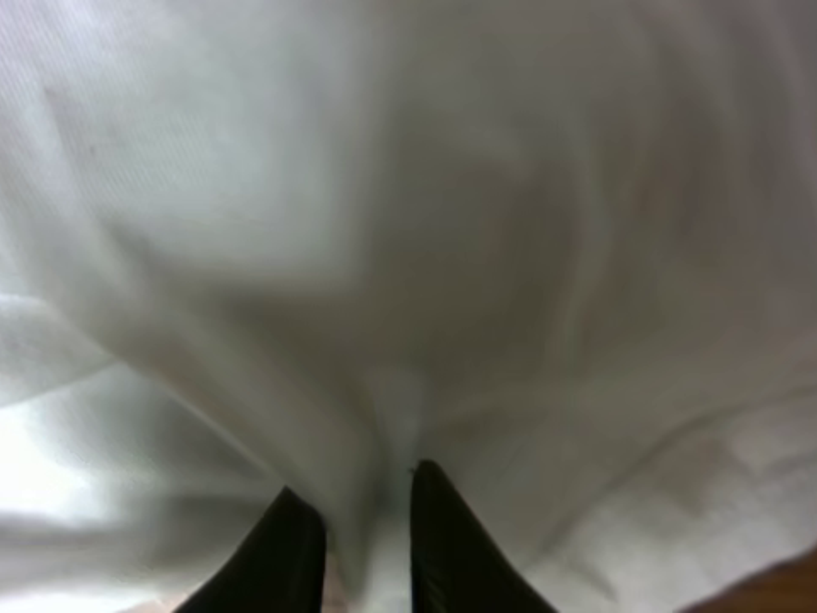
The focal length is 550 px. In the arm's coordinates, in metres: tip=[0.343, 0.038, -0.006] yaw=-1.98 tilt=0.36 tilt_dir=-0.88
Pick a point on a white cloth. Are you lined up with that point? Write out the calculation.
White cloth: pixel (264, 244)
Going straight down, the gripper lands at: (359, 487)
Offset right in the picture ≈ -0.017 m
Offset up in the picture ≈ 0.045 m
Picture right, in the arm's axes = (cos(yaw), sin(yaw)) = (cos(-1.98), sin(-1.98)) = (-0.398, -0.917)
Picture up, in the arm's axes = (-sin(yaw), cos(yaw)) = (0.917, -0.398)
Move = offset right × picture right + offset up × picture up = -0.017 × (-0.398, -0.917) + 0.045 × (0.917, -0.398) = (0.048, -0.002) m
New position = tip + move = (0.343, 0.038) + (0.048, -0.002) = (0.391, 0.036) m
Distance to move = √(0.048² + (-0.002)²) = 0.048 m
Lined up (within 0.02 m)? 0.048 ≥ 0.02, so no
